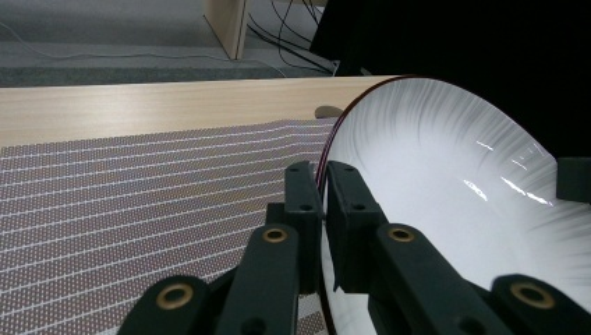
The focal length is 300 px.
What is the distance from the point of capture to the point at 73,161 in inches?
8.93

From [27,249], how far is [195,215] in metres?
0.098

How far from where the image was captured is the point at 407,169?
18.1cm

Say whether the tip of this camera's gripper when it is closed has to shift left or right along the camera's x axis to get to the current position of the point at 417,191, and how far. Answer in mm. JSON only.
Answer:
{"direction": "right", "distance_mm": 63}

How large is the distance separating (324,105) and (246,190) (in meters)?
0.172

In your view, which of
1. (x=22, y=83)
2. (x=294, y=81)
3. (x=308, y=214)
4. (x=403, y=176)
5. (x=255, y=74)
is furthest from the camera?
(x=255, y=74)

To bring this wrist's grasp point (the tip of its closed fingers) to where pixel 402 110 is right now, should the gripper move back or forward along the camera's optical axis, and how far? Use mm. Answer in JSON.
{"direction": "forward", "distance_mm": 65}

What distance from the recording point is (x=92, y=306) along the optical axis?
0.169m

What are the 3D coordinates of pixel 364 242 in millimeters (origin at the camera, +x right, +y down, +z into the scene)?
(17, 19, 76)

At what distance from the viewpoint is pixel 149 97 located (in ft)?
0.976

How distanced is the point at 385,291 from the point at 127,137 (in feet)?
0.838

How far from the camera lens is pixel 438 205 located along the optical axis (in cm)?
18.2

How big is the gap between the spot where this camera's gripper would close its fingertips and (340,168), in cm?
1.4

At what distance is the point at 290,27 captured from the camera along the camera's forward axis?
6.412ft

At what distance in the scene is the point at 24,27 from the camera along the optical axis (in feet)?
4.229

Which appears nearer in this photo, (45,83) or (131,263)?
(131,263)

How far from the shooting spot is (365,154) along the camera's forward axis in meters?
0.170

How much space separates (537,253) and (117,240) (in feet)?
0.856

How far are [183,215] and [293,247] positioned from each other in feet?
0.580

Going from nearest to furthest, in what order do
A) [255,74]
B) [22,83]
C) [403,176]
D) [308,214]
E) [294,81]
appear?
[308,214] < [403,176] < [294,81] < [22,83] < [255,74]

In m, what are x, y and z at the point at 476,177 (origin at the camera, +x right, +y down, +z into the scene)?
(0.116, 0.006, 0.193)

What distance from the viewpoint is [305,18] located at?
2.108 meters

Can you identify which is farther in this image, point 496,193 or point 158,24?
point 158,24

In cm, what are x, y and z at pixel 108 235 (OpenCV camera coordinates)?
(-12.3, 4.4, 19.8)

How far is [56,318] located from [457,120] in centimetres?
25.7

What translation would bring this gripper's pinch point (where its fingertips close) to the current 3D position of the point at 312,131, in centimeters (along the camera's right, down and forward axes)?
(0.9, -4.7, 21.8)

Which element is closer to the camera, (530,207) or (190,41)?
(530,207)
